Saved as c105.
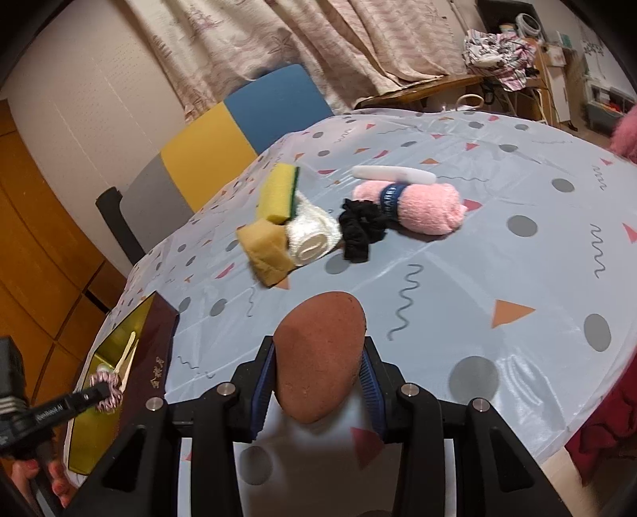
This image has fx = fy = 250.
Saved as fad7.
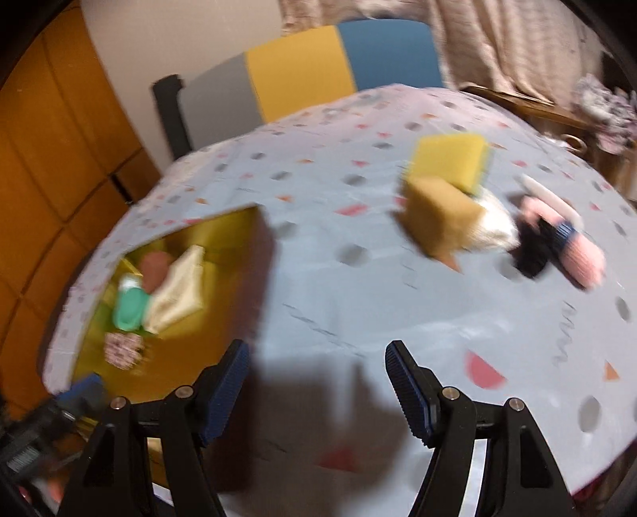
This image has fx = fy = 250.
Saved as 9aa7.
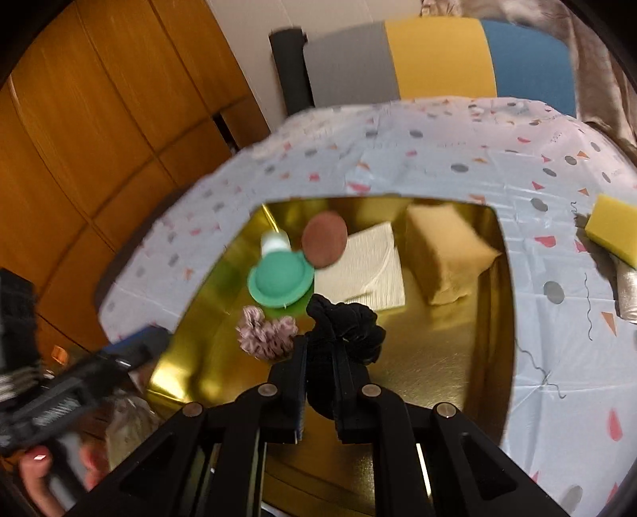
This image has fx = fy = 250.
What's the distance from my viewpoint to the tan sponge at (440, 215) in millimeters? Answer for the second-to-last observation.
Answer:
About 187 millimetres from the camera.
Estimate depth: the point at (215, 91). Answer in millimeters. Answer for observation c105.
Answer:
Around 860 millimetres.
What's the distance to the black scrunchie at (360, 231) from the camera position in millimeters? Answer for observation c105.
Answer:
211 millimetres or so.
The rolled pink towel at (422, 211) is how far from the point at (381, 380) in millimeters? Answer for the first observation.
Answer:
Straight line: 161 millimetres.
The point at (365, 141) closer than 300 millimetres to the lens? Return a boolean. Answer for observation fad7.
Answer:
False
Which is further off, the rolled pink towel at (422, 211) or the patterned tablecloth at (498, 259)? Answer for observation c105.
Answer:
I'd go with the rolled pink towel.
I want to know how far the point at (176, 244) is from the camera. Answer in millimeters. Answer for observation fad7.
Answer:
Around 302 millimetres.
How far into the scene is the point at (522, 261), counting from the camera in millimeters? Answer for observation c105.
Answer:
Approximately 139 millimetres.
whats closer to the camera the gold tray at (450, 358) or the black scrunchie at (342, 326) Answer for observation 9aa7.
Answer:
It's the black scrunchie.
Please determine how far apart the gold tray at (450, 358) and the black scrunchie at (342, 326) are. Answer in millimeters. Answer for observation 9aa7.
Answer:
They're about 114 millimetres apart.
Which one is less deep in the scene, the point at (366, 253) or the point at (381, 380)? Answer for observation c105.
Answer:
The closer one is the point at (381, 380).
